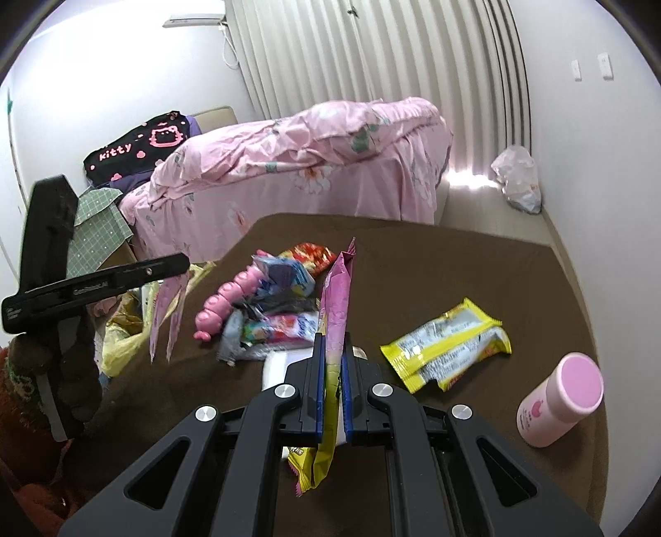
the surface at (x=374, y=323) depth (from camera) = 0.25 meters
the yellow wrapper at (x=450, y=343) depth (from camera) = 0.20 meters
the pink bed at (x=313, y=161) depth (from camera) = 0.51 meters
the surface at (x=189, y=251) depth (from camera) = 1.04 meters
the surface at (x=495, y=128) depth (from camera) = 1.46 meters
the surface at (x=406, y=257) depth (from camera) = 0.33 meters
